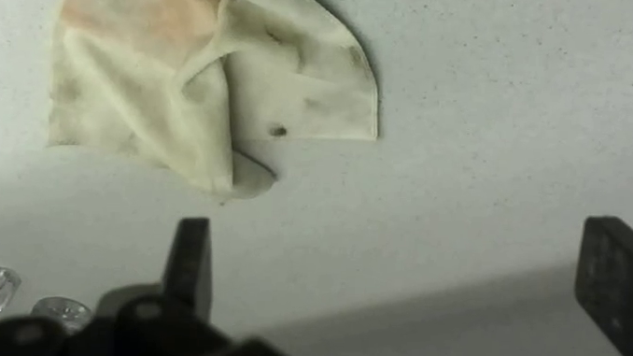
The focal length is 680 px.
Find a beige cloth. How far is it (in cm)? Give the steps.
Pixel: (208, 61)
Opposite edges: (60, 17), (377, 114)
Span in the image = sqrt((377 - 60)^2 + (114 - 17)^2) = 332 px
True span: about 25.9 cm
Distance = focal length * true span / span in the image = 680 * 25.9 / 332 = 53.0 cm
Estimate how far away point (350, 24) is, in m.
0.504
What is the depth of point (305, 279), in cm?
72.6
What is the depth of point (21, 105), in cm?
59.8
